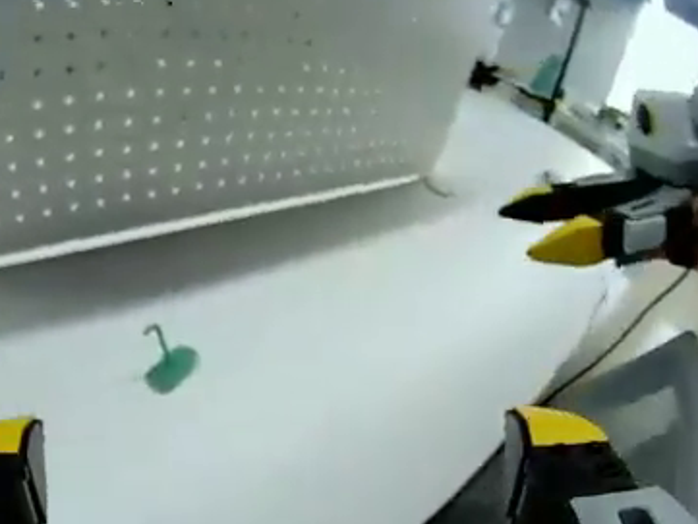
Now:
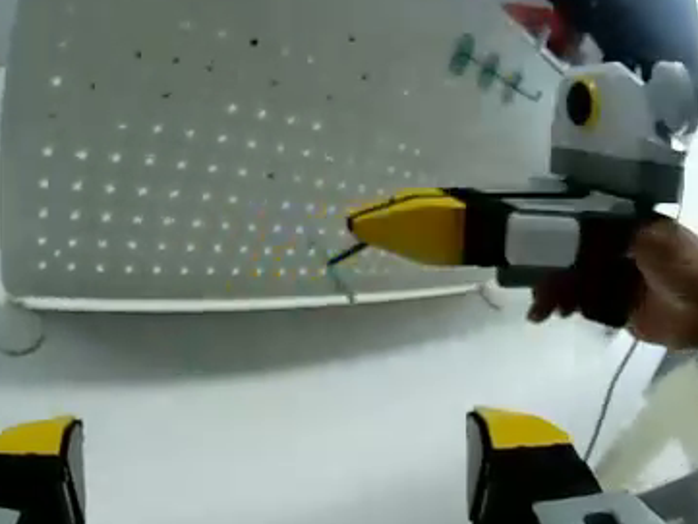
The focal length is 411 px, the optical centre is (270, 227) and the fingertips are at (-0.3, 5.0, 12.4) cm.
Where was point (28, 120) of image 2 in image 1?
out of view
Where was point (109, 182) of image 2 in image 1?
[8, 133]
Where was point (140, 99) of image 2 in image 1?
[19, 49]
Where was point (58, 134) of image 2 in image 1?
out of view
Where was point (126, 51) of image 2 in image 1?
[4, 12]
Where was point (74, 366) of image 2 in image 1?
[15, 317]
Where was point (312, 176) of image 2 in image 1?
[223, 106]
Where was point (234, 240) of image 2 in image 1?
[144, 164]
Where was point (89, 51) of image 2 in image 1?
out of view
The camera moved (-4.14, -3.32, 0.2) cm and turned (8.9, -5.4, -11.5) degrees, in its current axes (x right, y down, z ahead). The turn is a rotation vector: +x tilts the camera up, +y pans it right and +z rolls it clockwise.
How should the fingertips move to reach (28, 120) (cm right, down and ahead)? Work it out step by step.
Match in image 1: out of view, so can't triangulate
Estimated depth ≈ 24.0 cm
Right of the camera ≈ -16.7 cm
Down from the camera ≈ -7.3 cm
Offset = (right, down, depth) - fingertips = (-16.7, -7.3, 24.0) - (-0.3, 5.0, 12.4) = (-16.4, -12.3, 11.6) cm
Would the fingertips close on that exact spot? no
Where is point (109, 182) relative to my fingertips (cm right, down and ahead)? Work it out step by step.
Match in image 1: (8, 133)
Lens distortion: too large to triangulate
Estimated depth ≈ 29.2 cm
Right of the camera ≈ -12.2 cm
Down from the camera ≈ -3.4 cm
Offset = (right, down, depth) - fingertips = (-12.2, -3.4, 29.2) - (-0.3, 5.0, 12.4) = (-11.9, -8.4, 16.8) cm
Would the fingertips close on that exact spot? no
